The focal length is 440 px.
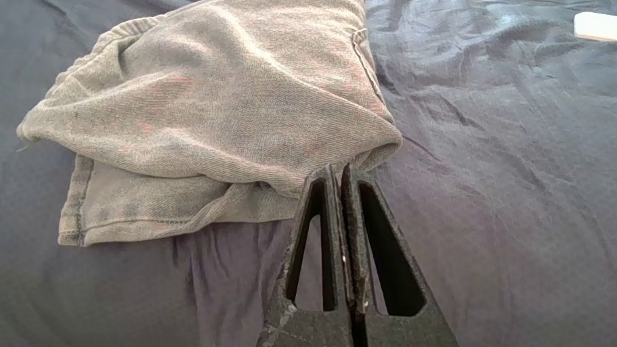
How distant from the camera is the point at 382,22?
524 millimetres

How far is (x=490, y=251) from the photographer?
0.324 m

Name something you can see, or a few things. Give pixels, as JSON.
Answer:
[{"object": "shorts", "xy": [216, 97]}]

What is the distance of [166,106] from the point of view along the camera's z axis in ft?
0.882

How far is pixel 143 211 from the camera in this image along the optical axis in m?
0.245

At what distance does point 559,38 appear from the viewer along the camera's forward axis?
0.552 metres

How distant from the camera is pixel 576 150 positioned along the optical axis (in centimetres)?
39.1

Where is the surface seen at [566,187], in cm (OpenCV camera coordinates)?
(21.0, 1.1, 35.6)

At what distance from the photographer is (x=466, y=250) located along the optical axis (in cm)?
32.4

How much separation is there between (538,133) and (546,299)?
0.162 meters

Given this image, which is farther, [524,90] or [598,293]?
[524,90]

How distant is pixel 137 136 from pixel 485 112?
1.038ft

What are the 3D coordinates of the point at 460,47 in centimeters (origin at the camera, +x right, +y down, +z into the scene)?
(17.2, -14.1, 49.8)

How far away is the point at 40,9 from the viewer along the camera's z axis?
53.4 cm

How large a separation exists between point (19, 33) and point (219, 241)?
0.389m

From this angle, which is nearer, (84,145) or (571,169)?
(84,145)

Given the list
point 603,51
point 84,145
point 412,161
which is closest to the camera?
point 84,145

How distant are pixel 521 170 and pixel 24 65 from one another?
497mm
